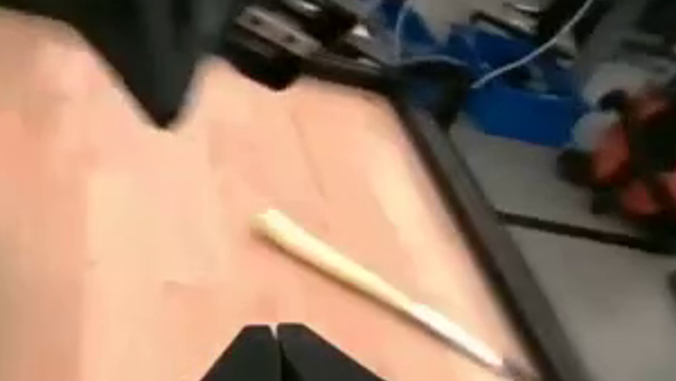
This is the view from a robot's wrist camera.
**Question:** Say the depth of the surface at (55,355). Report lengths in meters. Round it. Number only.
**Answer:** 0.35

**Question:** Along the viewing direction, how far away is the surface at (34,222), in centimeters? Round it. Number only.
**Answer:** 42

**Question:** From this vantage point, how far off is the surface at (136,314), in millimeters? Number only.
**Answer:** 397

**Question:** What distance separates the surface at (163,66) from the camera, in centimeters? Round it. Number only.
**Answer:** 24

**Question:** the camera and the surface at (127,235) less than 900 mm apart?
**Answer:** Yep

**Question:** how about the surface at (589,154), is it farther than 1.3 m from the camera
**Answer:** Yep

